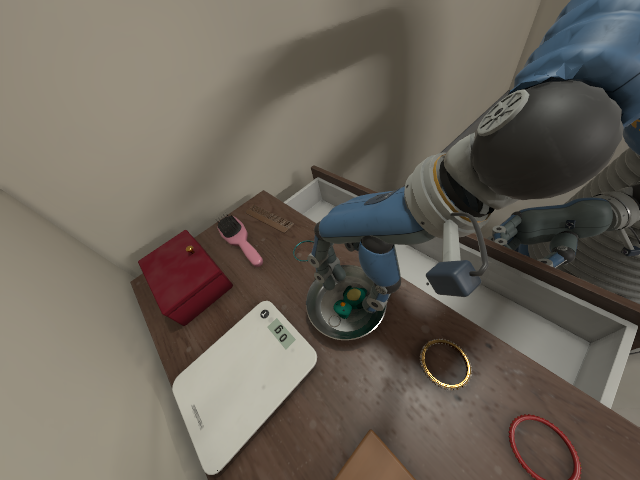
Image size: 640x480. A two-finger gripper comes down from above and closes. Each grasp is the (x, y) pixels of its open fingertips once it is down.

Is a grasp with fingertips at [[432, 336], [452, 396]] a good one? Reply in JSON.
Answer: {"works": true}

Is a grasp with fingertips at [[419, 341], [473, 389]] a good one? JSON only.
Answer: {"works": true}

